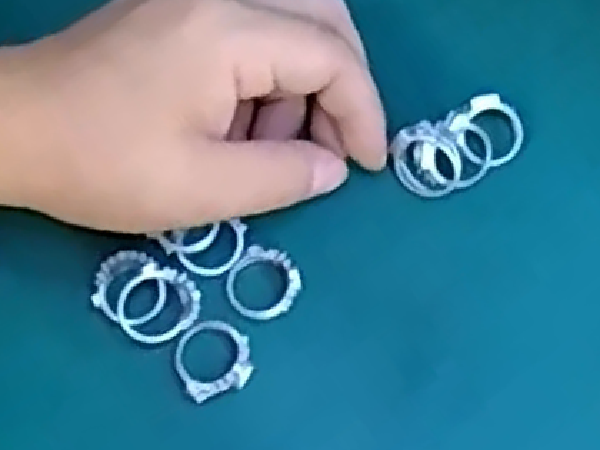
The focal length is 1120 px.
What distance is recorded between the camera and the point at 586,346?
1.122ft

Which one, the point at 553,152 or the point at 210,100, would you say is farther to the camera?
the point at 553,152

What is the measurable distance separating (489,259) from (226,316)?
0.083 meters

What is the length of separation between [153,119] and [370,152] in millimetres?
73

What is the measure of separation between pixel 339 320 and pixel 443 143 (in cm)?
6.3

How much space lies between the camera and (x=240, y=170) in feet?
1.057

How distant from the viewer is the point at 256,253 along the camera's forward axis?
13.60 inches

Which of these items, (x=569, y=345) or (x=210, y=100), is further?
(x=569, y=345)

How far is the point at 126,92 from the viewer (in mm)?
301

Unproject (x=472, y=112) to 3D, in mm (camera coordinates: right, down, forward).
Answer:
(55, -36, 352)

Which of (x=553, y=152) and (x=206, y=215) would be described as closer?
(x=206, y=215)

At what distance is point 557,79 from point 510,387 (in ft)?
0.340

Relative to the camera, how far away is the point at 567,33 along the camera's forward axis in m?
0.371

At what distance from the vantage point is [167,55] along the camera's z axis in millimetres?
299

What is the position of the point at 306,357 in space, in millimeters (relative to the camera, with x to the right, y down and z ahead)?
(2, 39, 337)

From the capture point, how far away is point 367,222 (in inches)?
13.80

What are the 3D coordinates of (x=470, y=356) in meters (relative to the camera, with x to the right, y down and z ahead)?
(0.051, 0.039, 0.339)

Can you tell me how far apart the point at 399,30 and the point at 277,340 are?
112 millimetres

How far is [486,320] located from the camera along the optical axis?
0.343 m

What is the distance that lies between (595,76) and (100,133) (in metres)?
0.167

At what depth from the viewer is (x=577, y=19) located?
37.3 centimetres
